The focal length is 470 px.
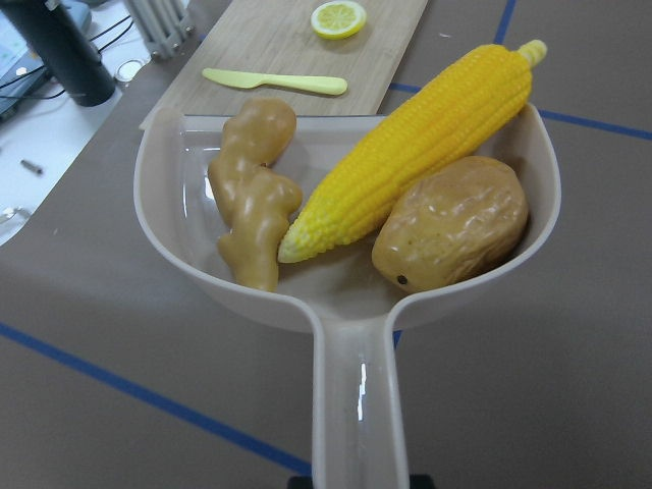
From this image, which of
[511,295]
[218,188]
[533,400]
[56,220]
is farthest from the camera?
[56,220]

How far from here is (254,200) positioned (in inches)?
8.64

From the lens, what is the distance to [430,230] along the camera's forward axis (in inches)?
7.51

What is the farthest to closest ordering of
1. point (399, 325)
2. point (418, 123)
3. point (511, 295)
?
point (511, 295) > point (418, 123) > point (399, 325)

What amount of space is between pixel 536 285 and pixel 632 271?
0.083 meters

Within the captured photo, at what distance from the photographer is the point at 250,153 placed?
23.5 cm

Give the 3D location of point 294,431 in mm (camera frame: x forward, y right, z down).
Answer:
(377, -25, 146)

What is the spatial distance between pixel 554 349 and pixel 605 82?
0.316 m

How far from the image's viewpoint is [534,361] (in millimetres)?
384

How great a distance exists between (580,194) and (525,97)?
278mm

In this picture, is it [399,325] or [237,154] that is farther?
[237,154]

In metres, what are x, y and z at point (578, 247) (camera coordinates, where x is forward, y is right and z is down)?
(0.426, 0.227, 0.000)

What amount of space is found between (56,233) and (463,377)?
0.427 meters

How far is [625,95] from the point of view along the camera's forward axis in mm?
503

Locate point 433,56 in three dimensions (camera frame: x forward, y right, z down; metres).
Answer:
(0.545, 0.123, -0.219)

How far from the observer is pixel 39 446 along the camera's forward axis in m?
0.396

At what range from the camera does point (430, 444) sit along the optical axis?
1.187 feet

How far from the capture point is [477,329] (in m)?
0.400

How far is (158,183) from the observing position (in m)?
0.220

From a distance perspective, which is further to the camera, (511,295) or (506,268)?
(511,295)

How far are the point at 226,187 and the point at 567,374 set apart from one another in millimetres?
311

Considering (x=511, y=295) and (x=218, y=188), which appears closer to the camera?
(x=218, y=188)

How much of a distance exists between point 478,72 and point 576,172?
1.000 feet
